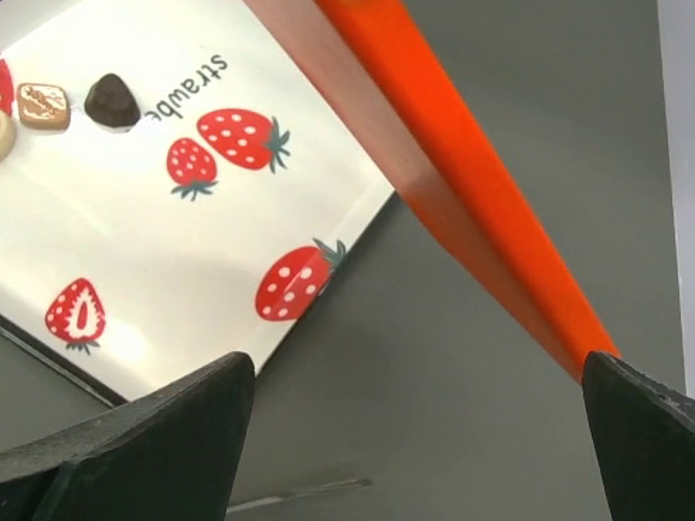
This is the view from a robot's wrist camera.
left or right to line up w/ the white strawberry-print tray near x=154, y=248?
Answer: left
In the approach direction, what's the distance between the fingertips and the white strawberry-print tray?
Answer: 17.0cm
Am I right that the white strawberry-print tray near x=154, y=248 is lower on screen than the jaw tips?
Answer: no
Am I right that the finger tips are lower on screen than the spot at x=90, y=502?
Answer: no
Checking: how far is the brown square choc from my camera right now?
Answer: 32.9cm
